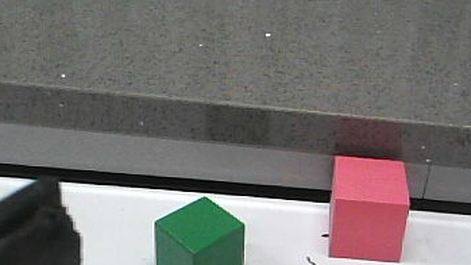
- depth to the green cube seen at column 199, row 238 (centimetres): 47.5
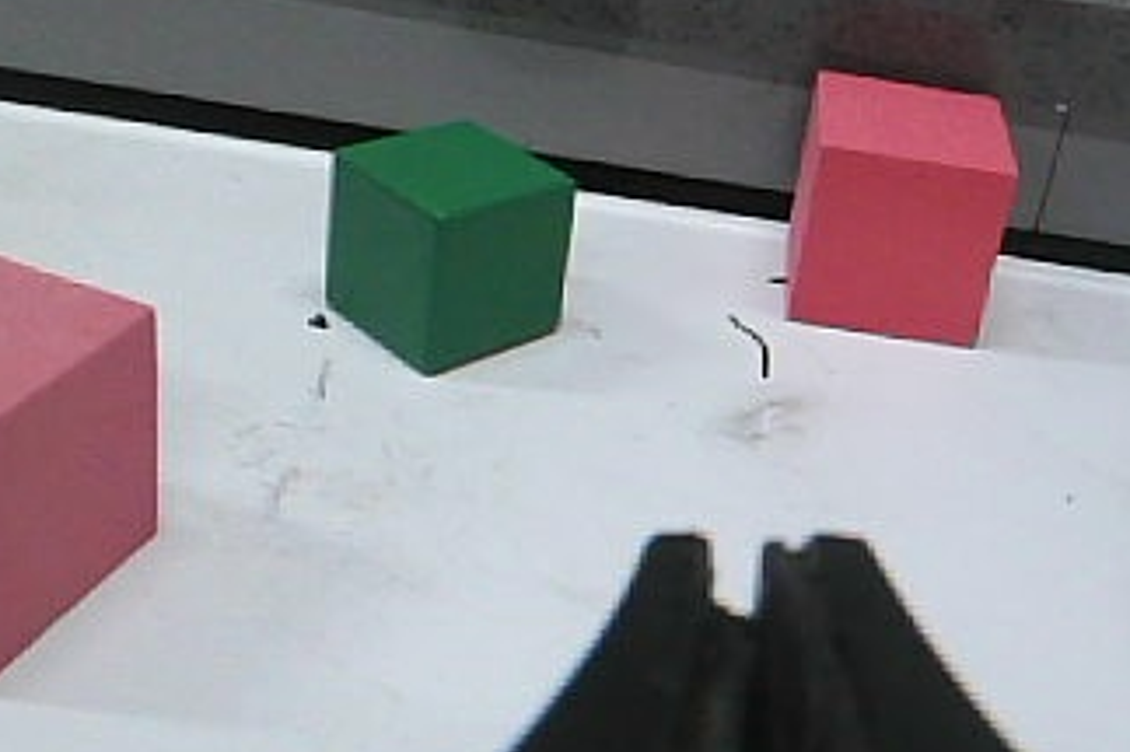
- depth to the green cube seen at column 449, row 225 (centimetres): 44.4
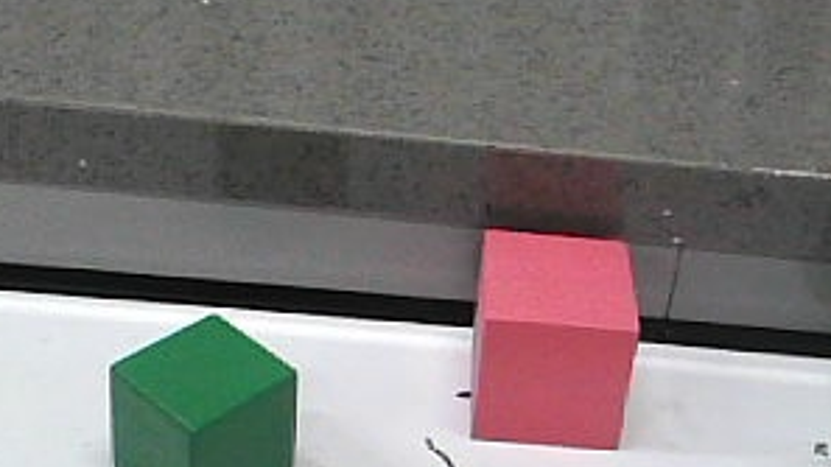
- depth to the pink cube seen at column 558, row 328 (centimetres): 51.4
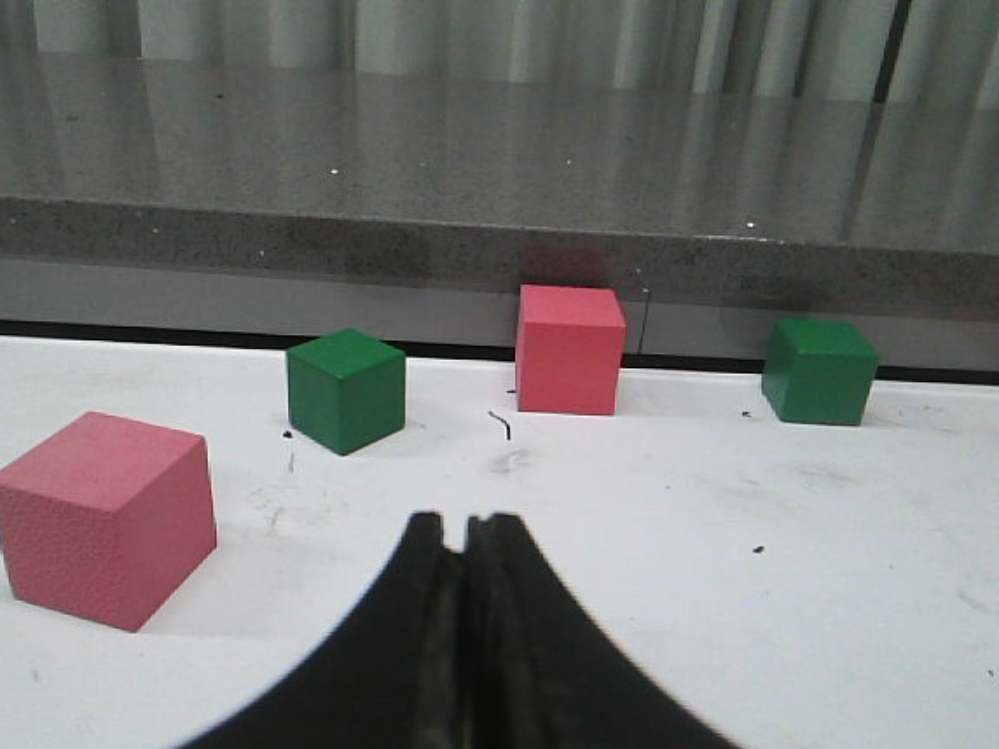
- depth to the green cube seen at column 346, row 379 (centimetres): 44.9
